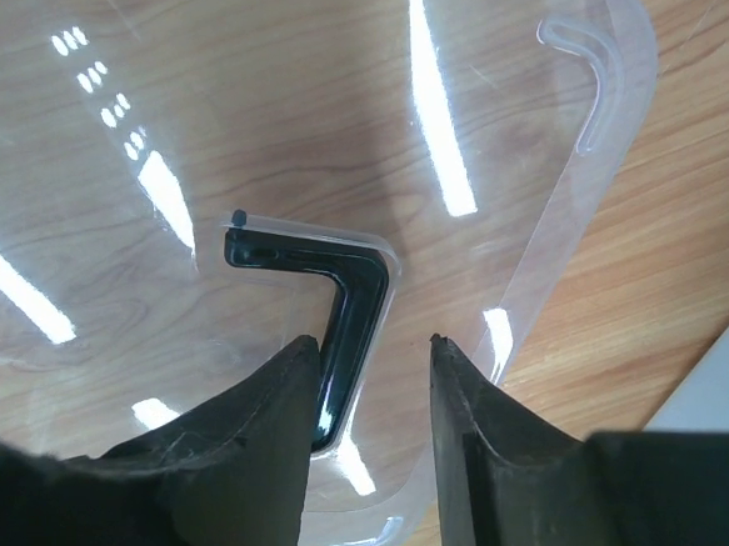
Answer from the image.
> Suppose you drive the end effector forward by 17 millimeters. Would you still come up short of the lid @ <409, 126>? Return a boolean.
true
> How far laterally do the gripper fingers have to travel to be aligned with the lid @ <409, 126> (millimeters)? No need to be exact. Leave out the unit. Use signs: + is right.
10
